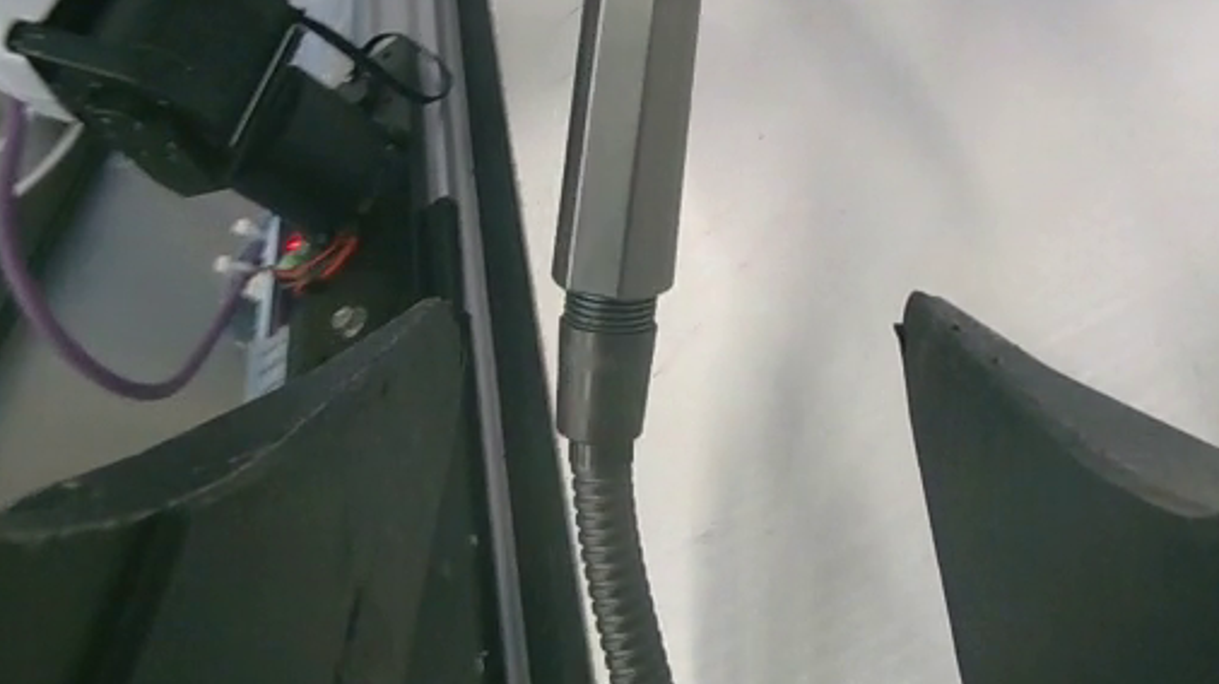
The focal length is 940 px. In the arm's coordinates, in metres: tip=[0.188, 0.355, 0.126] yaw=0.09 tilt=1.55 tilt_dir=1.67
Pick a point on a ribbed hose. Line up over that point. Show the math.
Ribbed hose: pixel (603, 468)
Where the gripper would land: (951, 526)
Offset right in the image ~ -0.043 m
Offset up in the image ~ -0.002 m
Image right, in the arm's axes = (cos(yaw), sin(yaw)) = (cos(0.09), sin(0.09)) = (0.996, 0.090)
Image up, in the arm's axes = (-sin(yaw), cos(yaw)) = (-0.090, 0.996)
Move = offset right * image right + offset up * image up = -0.043 * (0.996, 0.090) + (-0.002) * (-0.090, 0.996) = (-0.043, -0.006) m
Target = tip + move = (0.188, 0.355) + (-0.043, -0.006) = (0.145, 0.349) m
Length of the move = sqrt((-0.043)**2 + (-0.006)**2) = 0.043 m
Lined up already (within 0.02 m)? 0.043 >= 0.02, so no
